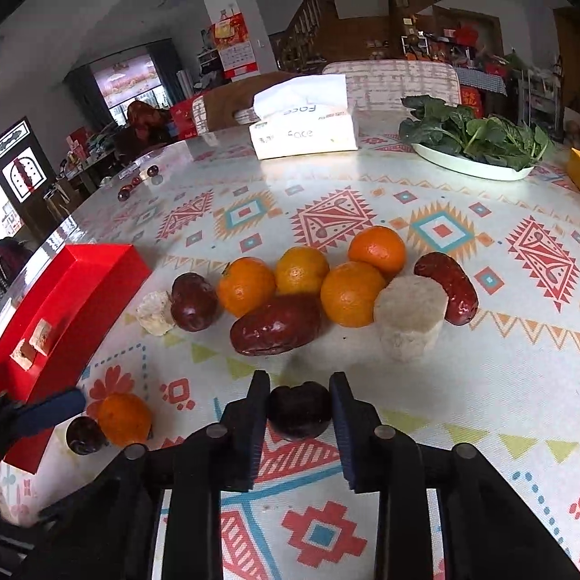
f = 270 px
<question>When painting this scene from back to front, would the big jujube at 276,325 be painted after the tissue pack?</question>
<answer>Yes.</answer>
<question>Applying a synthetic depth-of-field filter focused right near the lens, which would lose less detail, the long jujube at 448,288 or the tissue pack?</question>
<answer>The long jujube.</answer>
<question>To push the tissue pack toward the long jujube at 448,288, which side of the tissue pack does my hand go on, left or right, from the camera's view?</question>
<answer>Left.</answer>
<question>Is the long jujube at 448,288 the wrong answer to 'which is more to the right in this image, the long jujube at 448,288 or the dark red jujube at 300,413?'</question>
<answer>No.</answer>
